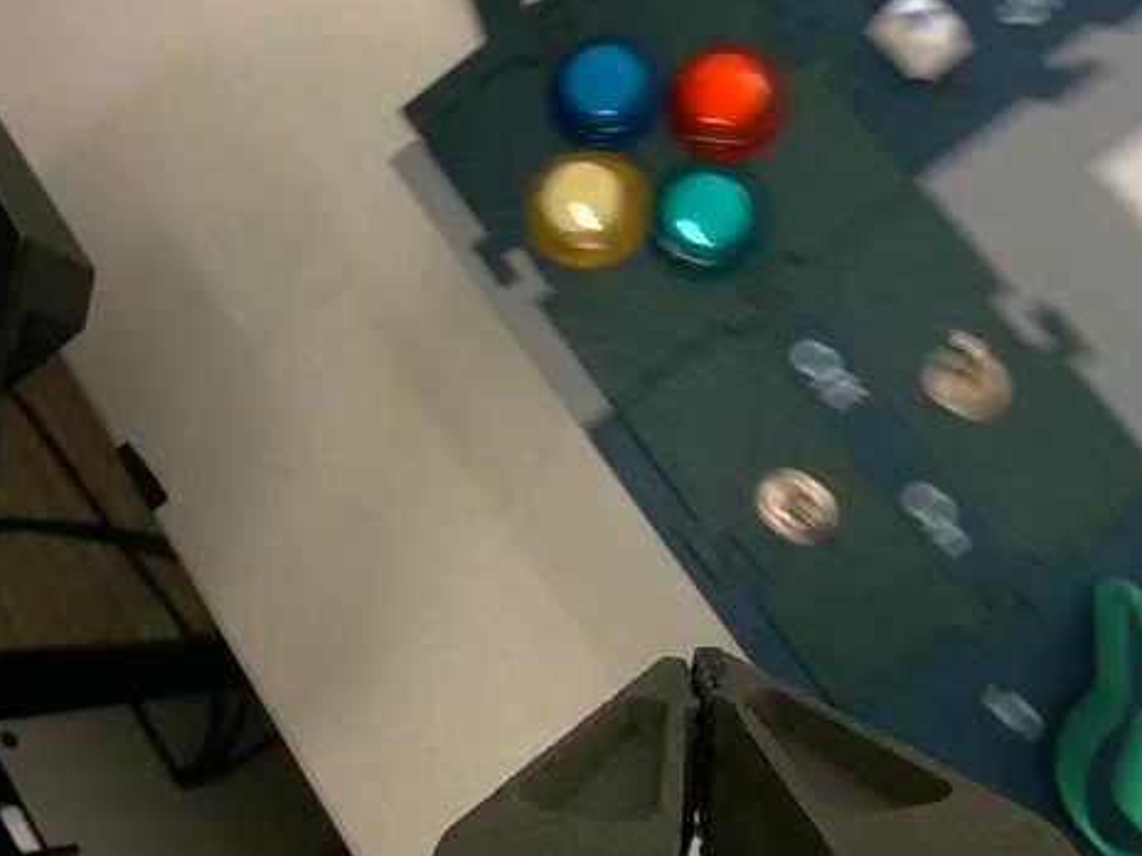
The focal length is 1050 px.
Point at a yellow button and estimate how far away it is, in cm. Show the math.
Location: (591, 210)
Endpoints: (532, 212), (646, 212)
Span in pixels = 646 − 532 = 114 px
Real span ≈ 3.1 cm
Depth = focal length × real span ÷ span in pixels = 1050 × 3.1 ÷ 114 = 28.6 cm
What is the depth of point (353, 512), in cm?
38.6
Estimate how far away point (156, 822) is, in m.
0.506
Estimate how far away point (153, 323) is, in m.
0.407
